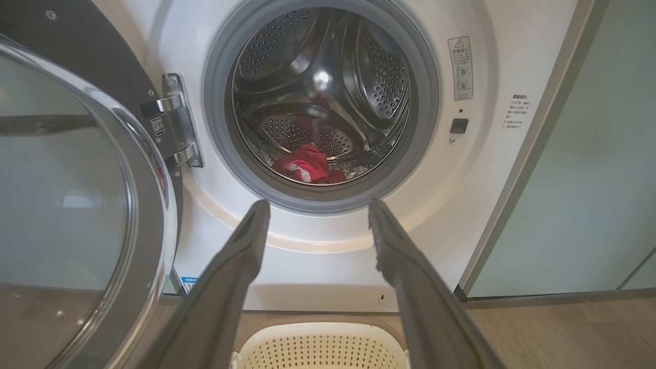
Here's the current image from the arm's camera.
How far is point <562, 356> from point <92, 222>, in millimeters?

892 mm

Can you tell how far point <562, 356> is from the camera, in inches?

20.5 in

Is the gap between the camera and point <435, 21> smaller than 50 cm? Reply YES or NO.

YES

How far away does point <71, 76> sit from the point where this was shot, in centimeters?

16.0 cm

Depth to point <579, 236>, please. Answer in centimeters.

46.8 cm

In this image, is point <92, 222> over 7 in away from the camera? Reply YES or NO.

YES

